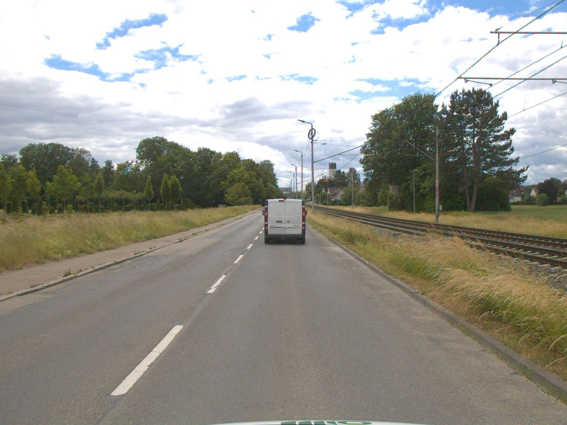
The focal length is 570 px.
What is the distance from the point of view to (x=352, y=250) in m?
20.3

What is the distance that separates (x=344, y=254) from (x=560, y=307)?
14.3 meters

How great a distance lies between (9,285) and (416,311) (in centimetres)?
868

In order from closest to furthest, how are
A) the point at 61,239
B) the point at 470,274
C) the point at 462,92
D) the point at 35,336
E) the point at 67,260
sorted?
the point at 35,336 → the point at 470,274 → the point at 67,260 → the point at 61,239 → the point at 462,92

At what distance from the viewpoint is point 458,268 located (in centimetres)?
800

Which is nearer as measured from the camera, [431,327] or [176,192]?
[431,327]

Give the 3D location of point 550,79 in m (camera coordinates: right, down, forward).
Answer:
(9.82, -4.67, 20.77)

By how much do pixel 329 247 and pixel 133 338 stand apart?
55.0 ft

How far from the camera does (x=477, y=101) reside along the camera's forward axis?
74.6m

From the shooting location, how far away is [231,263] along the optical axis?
55.3 ft

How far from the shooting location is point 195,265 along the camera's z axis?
16.7 metres

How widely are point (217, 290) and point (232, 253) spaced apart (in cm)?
937

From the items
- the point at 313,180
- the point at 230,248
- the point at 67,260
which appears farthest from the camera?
the point at 313,180

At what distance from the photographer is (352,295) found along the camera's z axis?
34.8 feet

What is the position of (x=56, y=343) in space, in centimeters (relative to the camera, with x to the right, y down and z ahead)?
(-275, 152, 701)

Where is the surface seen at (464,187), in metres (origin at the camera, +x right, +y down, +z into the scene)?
(23.08, -3.03, 72.51)

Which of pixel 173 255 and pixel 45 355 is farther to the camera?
pixel 173 255

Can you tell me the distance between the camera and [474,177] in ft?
236

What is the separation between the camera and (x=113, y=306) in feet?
31.1

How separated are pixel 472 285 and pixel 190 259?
1239 cm

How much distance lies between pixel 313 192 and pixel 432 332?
150ft

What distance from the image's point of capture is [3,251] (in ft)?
49.1

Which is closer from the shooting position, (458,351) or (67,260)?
(458,351)
